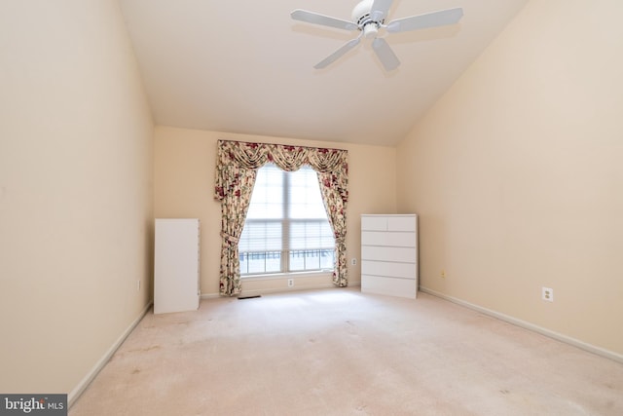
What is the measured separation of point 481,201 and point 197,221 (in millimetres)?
3424

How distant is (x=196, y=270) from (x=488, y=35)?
14.0 ft

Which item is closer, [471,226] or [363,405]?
[363,405]

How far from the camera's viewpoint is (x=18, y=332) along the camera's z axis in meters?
1.26

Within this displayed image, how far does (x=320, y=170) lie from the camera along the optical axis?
462cm

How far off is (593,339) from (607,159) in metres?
1.49

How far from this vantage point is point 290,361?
7.53 feet

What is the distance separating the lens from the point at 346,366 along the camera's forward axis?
2209 mm

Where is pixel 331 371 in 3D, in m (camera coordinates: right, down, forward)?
(0.15, 1.20, 2.14)

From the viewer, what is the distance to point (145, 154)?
3451 millimetres

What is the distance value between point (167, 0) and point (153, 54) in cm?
63

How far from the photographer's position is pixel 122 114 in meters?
2.57

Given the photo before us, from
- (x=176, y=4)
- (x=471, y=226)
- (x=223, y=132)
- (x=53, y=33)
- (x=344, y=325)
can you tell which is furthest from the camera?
(x=223, y=132)

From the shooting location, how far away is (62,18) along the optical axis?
160 centimetres

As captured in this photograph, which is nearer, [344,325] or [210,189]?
[344,325]

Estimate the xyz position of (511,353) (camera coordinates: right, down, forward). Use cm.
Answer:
(166, 121, 243)

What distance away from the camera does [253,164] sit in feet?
14.0

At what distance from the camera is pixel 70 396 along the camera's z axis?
1712 millimetres

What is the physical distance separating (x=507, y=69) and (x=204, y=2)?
3090 millimetres

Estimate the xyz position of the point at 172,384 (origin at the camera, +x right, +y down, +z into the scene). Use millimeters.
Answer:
(-943, 1198, 1990)

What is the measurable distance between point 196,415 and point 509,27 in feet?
14.3

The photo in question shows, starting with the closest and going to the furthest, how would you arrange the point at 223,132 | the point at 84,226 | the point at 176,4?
the point at 84,226, the point at 176,4, the point at 223,132
